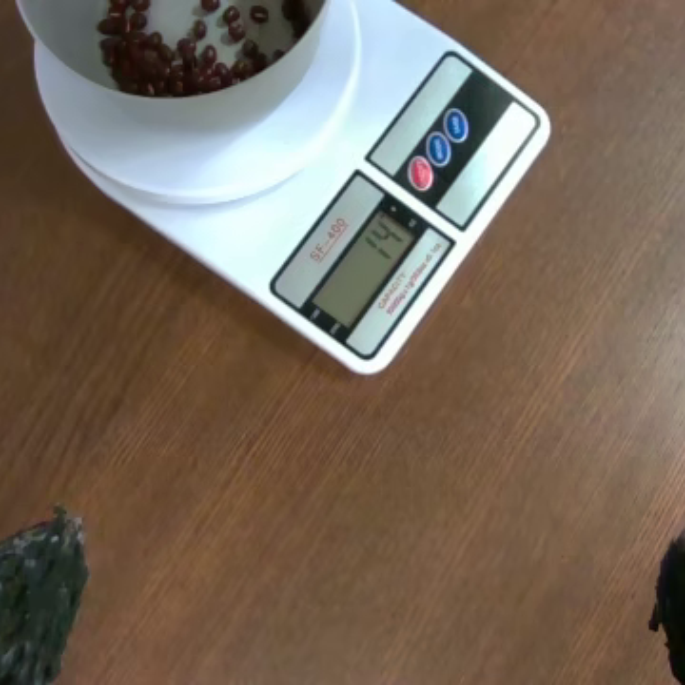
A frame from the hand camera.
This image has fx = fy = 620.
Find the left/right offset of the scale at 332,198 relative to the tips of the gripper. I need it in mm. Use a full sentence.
The side offset from the fingertips to the scale at 332,198 works out to 22 millimetres to the left.
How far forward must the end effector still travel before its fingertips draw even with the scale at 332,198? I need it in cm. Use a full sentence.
For the fingertips to be even with the scale at 332,198, the arm must advance 20.8 centimetres.
